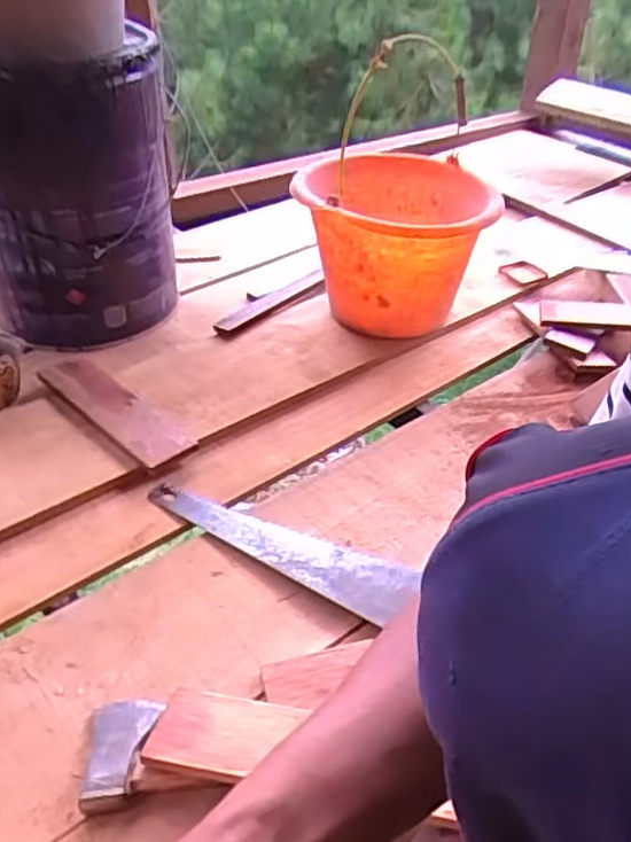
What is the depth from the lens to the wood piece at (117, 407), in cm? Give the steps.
Opposite edges: (57, 361), (176, 459)
Physical size parallel to the image plane ≈ 18.9 cm
Size in pixels = sqrt((176 - 57)^2 + (459 - 361)^2) = 154 px
Focal length ≈ 720 px
Distance from the camera = focal length * physical size / size in pixels = 720 * 18.9 / 154 = 88.4 cm
